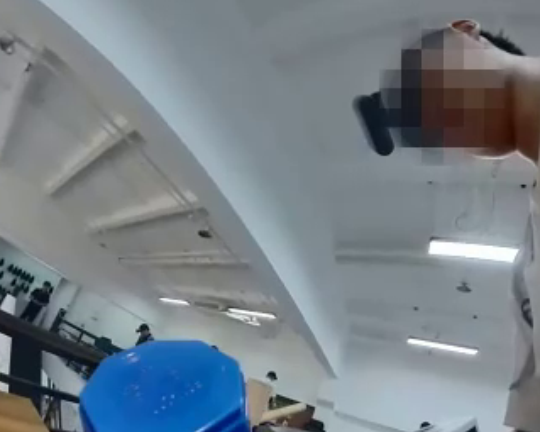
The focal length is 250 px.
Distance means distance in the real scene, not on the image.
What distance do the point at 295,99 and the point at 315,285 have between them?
79.93 inches

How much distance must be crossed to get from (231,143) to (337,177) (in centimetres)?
172.6

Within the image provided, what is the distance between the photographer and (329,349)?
381.2cm

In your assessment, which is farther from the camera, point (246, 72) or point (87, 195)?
point (87, 195)

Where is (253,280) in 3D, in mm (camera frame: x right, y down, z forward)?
(-311, 1306, 5287)

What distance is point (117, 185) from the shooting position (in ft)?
14.241

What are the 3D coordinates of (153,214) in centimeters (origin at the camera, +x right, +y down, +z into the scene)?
(-205.5, -11.6, 439.5)

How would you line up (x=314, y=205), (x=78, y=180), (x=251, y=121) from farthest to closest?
(x=78, y=180) > (x=314, y=205) > (x=251, y=121)

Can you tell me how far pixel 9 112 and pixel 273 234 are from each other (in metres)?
4.571

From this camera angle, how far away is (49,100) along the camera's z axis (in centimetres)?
288.5

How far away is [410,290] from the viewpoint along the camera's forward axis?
397.9 cm

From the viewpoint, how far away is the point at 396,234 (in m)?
3.493

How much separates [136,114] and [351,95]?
6.513 ft

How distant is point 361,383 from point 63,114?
7.011m

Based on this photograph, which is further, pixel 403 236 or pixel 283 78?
pixel 403 236

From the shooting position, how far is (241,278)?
5.360 m

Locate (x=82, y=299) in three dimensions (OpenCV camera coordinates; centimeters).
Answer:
(-489.6, 197.7, 527.7)

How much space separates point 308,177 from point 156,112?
2.107 metres

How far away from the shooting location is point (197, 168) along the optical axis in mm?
1507

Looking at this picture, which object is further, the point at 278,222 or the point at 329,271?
the point at 329,271

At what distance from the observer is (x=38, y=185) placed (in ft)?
14.907

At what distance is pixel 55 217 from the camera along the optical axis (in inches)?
199.02

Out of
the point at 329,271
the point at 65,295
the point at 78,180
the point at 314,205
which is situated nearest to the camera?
the point at 314,205
